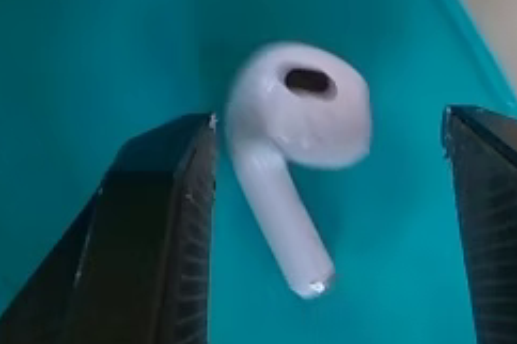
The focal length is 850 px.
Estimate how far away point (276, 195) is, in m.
0.108
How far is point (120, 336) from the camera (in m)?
0.061
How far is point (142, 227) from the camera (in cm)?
7.1
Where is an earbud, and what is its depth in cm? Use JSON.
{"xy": [298, 110], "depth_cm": 10.4}
